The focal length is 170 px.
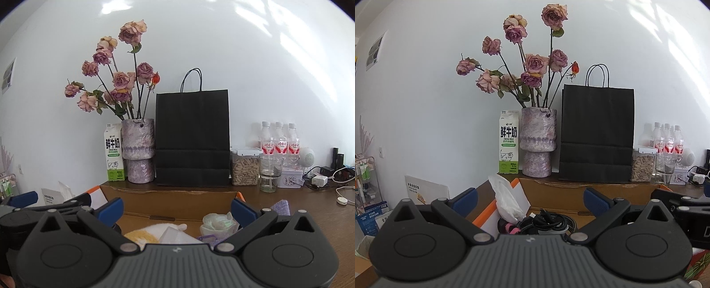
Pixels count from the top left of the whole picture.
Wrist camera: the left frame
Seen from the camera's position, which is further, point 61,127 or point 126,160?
point 61,127

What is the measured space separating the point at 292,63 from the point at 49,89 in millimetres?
1347

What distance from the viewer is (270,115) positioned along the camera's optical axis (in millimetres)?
572

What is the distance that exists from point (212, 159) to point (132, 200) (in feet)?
0.968

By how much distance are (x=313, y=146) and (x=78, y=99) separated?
3.862 ft

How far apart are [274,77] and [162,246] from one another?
28.76 inches

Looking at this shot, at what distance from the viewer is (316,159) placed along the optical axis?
1.817 feet

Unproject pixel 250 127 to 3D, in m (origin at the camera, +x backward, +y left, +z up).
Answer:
(-0.602, -0.285, 0.128)

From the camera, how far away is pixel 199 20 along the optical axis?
0.538 m

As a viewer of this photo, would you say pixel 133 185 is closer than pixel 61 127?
Yes

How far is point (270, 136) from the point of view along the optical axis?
554 millimetres

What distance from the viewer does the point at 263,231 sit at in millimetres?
67

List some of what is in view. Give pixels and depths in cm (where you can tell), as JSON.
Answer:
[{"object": "open cardboard box", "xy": [173, 200], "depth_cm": 34.6}, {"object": "black paper bag", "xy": [192, 137], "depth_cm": 54.5}, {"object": "glass", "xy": [270, 173]}]

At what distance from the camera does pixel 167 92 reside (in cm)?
63.0

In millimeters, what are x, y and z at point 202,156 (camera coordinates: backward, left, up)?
(-546, -80, 10)

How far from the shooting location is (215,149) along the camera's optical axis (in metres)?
0.529

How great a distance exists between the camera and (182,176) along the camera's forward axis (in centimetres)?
56.8

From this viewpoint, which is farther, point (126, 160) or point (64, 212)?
point (126, 160)
